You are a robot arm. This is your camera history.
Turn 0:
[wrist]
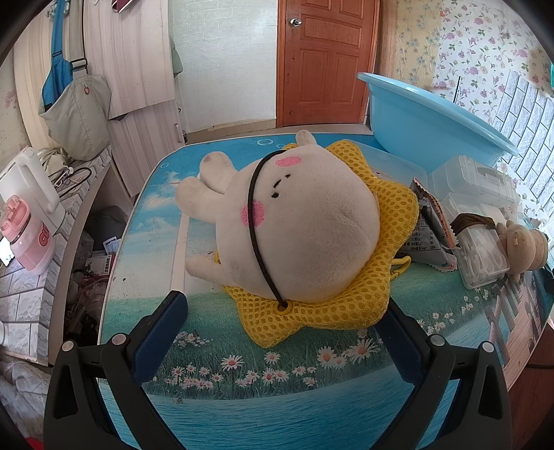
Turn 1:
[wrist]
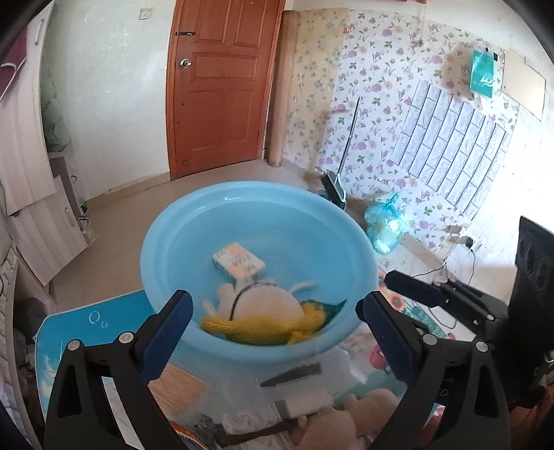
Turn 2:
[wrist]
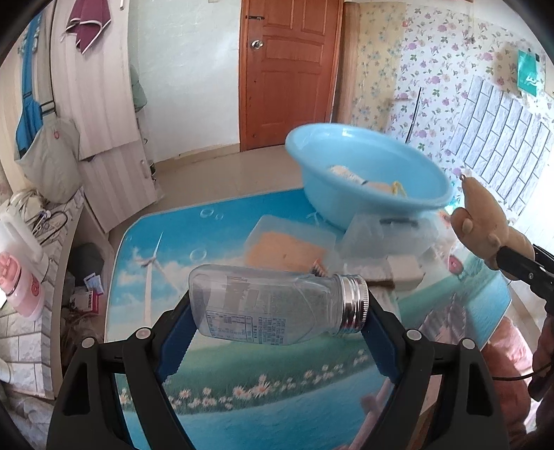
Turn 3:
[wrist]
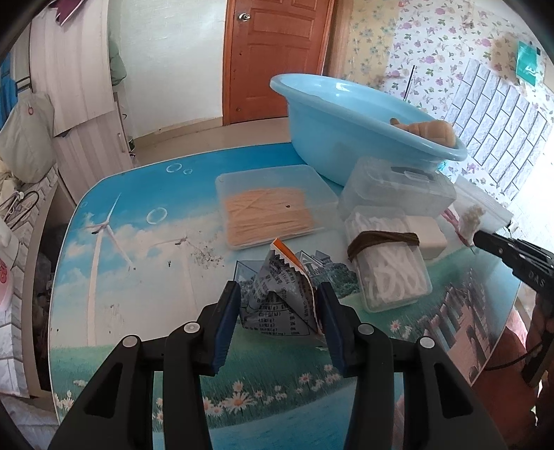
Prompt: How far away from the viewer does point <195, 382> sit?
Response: 50mm

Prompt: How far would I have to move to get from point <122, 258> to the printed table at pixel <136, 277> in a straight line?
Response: 25mm

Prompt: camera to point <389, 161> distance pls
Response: 156mm

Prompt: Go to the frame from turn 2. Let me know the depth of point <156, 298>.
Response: 193mm

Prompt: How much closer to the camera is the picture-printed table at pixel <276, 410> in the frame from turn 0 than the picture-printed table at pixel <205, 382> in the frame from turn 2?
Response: 66mm

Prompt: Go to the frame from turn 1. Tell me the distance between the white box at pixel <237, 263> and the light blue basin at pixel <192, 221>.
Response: 81mm

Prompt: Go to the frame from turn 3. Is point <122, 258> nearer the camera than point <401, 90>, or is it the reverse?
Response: point <122, 258>

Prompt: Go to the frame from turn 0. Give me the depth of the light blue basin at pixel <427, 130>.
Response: 160mm

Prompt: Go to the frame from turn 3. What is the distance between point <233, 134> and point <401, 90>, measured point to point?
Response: 1230mm

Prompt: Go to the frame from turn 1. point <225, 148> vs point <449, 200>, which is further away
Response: point <225, 148>

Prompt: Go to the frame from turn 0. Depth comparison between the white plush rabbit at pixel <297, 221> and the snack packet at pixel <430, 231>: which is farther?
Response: the snack packet

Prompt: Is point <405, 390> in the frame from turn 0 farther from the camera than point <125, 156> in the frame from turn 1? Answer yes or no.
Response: no

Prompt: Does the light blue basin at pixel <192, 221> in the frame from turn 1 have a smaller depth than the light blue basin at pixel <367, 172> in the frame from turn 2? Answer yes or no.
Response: yes

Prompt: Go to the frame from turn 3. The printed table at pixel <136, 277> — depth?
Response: 132mm

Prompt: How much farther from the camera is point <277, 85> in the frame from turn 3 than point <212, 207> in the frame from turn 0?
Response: 58mm

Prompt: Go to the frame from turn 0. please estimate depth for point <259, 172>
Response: 89mm

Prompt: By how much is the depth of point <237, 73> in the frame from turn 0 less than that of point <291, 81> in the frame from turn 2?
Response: 250mm

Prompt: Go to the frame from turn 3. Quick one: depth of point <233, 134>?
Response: 1408mm

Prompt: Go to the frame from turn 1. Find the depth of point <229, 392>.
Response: 126mm

